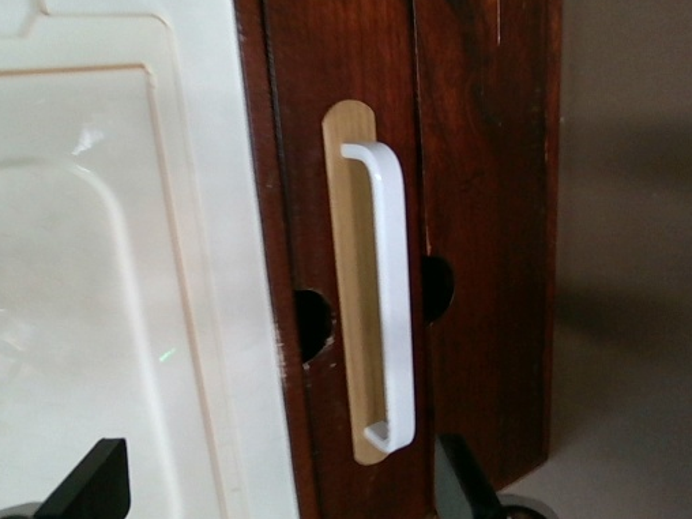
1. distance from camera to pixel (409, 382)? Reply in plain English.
The estimated depth of pixel (409, 382) from the camera is 28.2 cm.
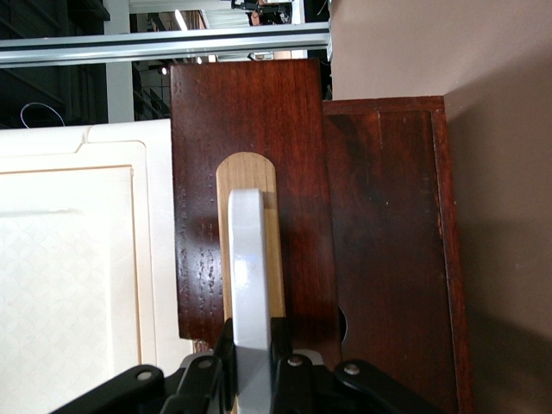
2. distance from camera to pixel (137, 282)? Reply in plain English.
The estimated depth of pixel (137, 282) from the camera is 25.7 cm.
